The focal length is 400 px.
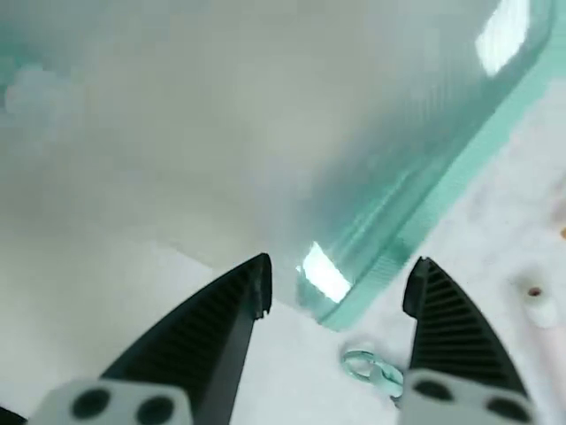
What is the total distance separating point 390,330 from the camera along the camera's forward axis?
173mm

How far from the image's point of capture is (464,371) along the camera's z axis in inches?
3.24

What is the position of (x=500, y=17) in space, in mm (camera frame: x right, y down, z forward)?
(60, -56, 115)

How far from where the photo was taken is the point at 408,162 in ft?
0.452

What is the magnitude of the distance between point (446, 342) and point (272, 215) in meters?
0.077

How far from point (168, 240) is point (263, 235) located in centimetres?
3.8

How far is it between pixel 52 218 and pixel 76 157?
0.100 ft

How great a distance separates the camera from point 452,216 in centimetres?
14.5

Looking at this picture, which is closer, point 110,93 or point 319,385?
point 110,93

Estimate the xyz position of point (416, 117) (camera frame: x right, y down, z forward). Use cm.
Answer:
(4.0, -3.1, 12.9)

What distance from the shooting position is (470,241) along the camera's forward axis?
0.487 feet

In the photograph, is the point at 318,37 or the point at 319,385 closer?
the point at 318,37

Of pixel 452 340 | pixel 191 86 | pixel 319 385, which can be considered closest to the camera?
pixel 452 340

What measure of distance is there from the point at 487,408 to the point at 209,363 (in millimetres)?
55

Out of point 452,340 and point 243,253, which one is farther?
point 243,253

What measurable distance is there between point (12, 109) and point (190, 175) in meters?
0.066

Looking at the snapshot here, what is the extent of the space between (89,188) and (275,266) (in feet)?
0.250

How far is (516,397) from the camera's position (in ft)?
0.242

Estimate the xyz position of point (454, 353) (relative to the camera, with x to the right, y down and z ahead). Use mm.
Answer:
(35, 31, 87)

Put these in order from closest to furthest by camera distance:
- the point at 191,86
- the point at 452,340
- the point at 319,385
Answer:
the point at 452,340 → the point at 191,86 → the point at 319,385

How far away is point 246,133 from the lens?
13.3cm

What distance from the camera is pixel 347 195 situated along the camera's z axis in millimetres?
144

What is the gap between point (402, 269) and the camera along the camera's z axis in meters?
0.159
